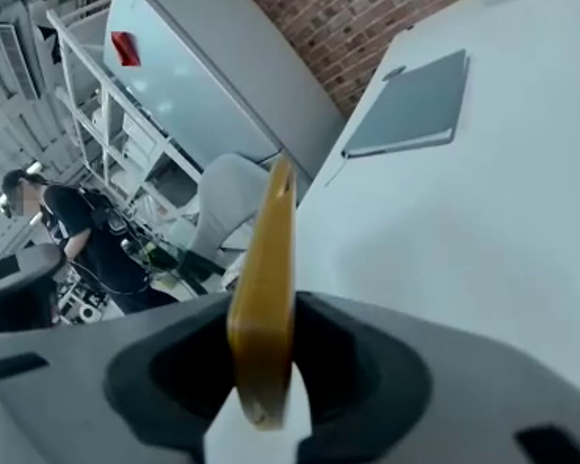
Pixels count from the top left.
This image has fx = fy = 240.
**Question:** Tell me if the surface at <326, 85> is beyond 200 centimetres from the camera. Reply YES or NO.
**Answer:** NO

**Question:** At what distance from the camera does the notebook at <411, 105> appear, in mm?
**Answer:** Somewhere near 273 millimetres.

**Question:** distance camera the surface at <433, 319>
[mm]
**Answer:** Roughly 138 millimetres.

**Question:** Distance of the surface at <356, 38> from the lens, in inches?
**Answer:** 31.9 inches from the camera.

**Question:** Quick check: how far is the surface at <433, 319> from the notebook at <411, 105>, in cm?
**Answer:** Roughly 27.0 centimetres.

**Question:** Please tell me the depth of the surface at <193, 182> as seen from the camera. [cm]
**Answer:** Looks like 173.8 centimetres.

